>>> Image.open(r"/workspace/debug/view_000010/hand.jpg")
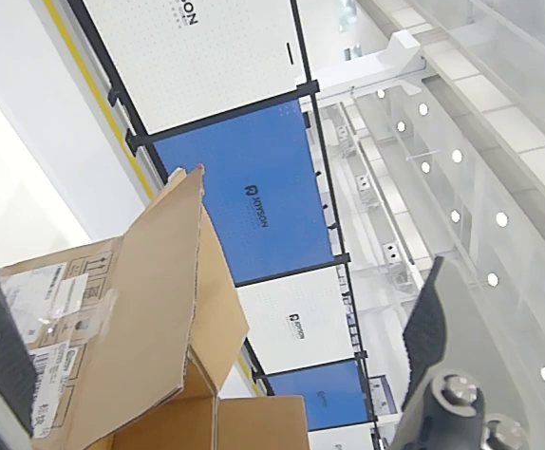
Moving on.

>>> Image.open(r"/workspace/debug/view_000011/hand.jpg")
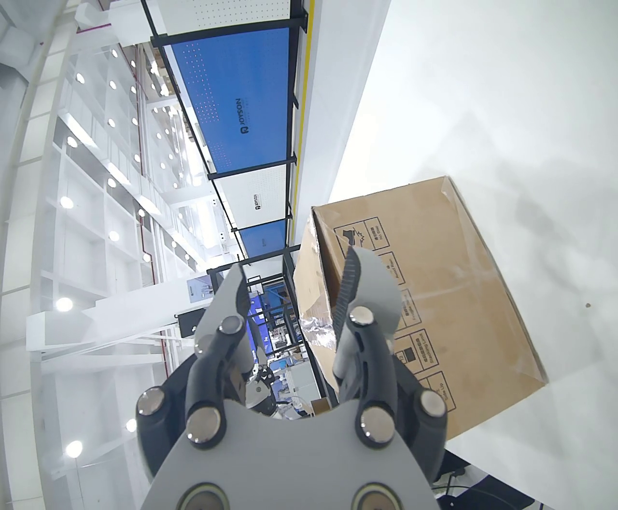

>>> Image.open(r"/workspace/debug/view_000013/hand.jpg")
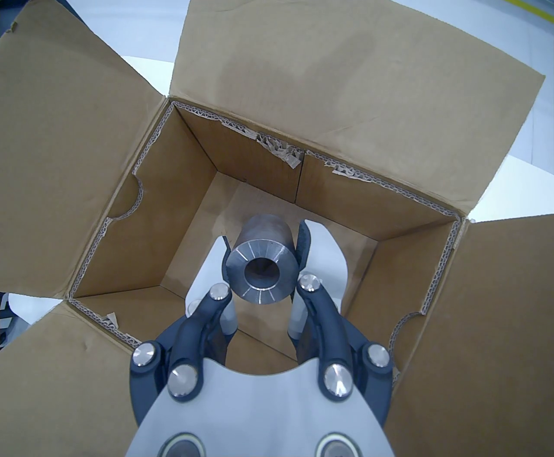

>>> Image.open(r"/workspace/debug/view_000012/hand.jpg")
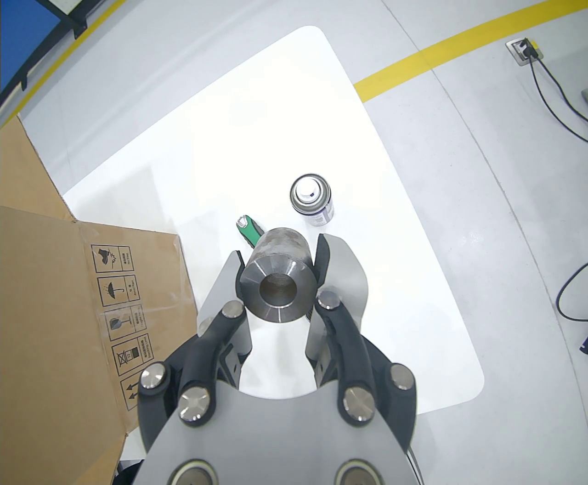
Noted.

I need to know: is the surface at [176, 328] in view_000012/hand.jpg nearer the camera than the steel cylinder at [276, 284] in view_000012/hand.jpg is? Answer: nope
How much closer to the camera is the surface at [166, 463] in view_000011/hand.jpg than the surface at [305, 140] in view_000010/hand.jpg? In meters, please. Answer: 2.81 m
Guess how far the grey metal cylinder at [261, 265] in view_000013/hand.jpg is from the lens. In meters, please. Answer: approximately 0.11 m
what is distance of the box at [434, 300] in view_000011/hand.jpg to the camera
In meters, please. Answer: approximately 0.22 m
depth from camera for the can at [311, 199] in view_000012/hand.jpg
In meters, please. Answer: approximately 0.23 m
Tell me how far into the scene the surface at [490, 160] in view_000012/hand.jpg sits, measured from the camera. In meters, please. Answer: approximately 0.75 m
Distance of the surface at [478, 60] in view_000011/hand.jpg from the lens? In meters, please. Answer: approximately 0.18 m
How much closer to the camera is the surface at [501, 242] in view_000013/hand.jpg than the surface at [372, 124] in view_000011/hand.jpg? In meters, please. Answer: 0.22 m
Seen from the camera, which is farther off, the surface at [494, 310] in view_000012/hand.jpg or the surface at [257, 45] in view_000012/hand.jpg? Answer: the surface at [257, 45] in view_000012/hand.jpg
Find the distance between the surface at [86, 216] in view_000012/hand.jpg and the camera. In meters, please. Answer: approximately 0.44 m
